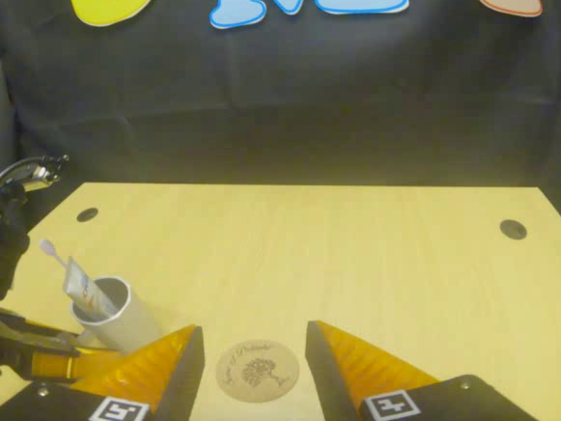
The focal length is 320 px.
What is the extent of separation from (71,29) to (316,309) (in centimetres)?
88.9

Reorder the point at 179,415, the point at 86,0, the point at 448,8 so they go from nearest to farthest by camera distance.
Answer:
1. the point at 179,415
2. the point at 448,8
3. the point at 86,0

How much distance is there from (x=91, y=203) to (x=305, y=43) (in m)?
0.611

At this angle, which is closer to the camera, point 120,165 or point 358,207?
point 358,207

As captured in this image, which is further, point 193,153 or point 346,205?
point 193,153

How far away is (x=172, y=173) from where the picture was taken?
0.723 metres

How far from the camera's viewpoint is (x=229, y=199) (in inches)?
24.14

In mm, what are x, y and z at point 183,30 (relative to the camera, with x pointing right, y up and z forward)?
(-184, 409, 501)

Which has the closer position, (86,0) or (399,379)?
(399,379)

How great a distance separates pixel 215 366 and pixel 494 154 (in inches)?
24.07

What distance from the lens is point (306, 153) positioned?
601 mm

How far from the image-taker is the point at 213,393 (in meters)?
0.276

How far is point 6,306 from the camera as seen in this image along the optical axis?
0.357 meters

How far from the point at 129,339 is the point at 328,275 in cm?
27.3

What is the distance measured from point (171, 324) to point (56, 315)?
19.9cm

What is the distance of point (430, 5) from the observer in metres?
0.352

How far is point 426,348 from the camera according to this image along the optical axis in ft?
0.982

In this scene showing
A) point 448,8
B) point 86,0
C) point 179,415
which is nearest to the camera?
point 179,415

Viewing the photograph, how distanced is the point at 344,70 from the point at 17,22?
0.987 meters

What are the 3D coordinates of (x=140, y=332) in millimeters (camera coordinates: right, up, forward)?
(-152, -159, 298)

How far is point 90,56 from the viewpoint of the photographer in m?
0.569

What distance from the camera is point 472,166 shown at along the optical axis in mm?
521

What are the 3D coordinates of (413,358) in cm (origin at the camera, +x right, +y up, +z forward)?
(15.5, -19.0, 29.1)
